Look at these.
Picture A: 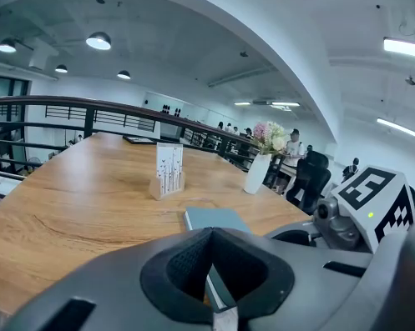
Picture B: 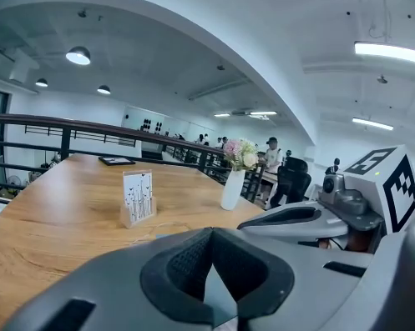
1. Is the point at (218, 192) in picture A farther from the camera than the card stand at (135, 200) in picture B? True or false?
true
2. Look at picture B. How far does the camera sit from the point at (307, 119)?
around 9.5 feet
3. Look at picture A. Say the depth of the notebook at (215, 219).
around 0.9 feet
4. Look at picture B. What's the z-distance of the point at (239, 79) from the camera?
around 11.4 feet
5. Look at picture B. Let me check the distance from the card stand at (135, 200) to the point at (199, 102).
around 19.9 feet
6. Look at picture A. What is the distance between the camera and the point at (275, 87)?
around 12.6 feet
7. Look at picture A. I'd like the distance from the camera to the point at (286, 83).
around 11.0 feet
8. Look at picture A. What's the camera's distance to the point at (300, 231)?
around 0.4 feet
